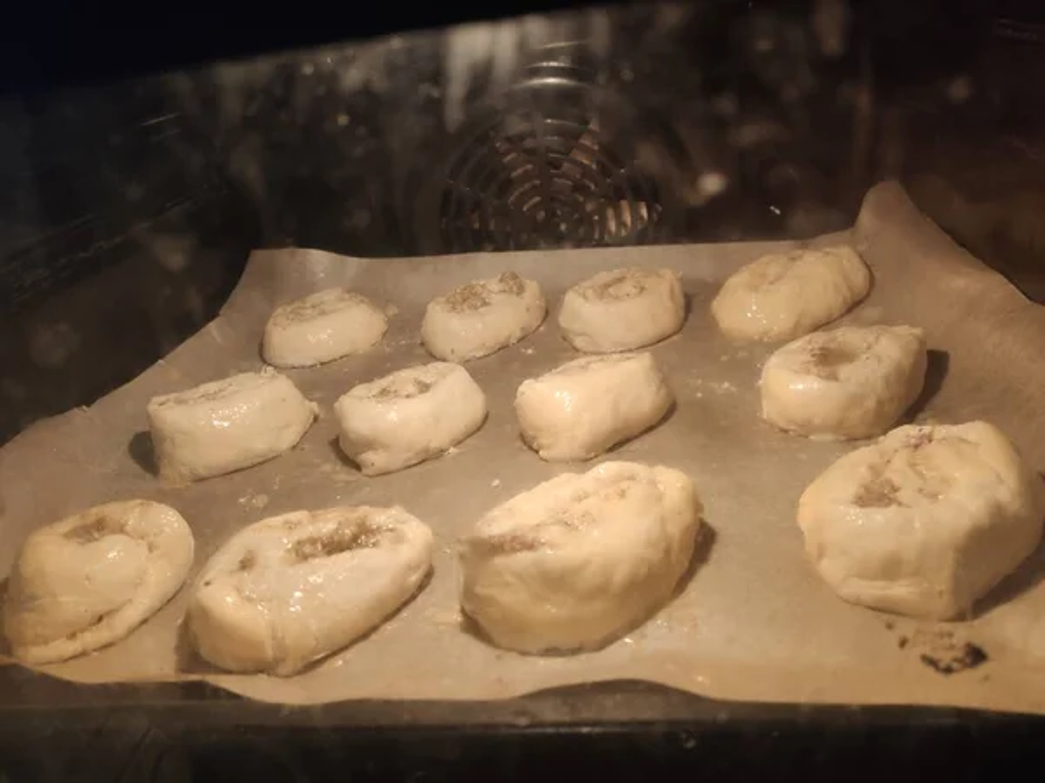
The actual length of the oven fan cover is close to 146 millimeters.
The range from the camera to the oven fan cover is 869 millimeters.
